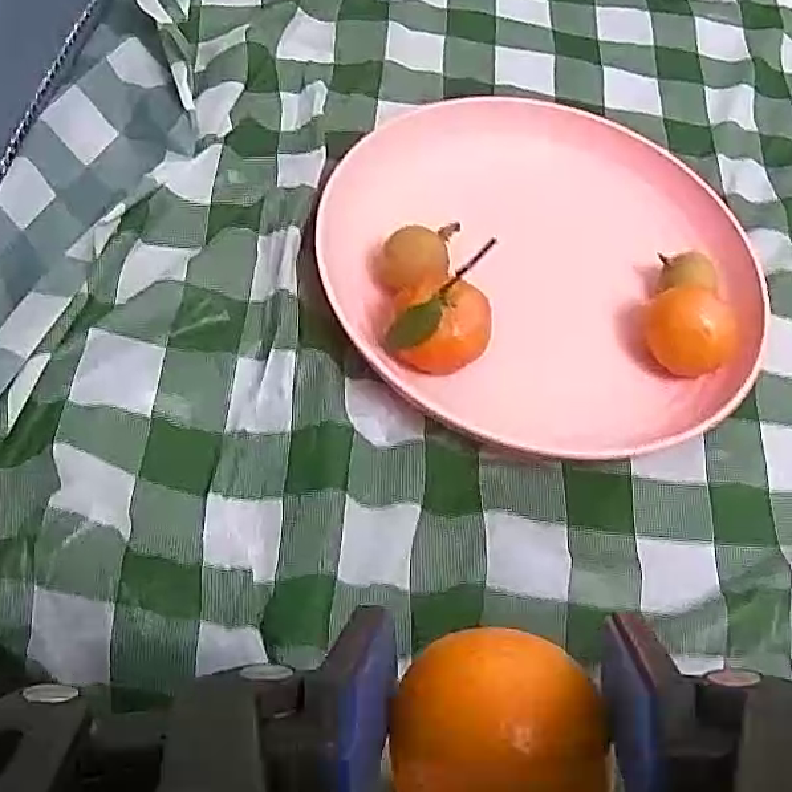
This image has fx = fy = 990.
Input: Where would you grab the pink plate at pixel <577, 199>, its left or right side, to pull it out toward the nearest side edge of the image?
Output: right
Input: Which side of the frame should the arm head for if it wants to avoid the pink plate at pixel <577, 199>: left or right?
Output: left
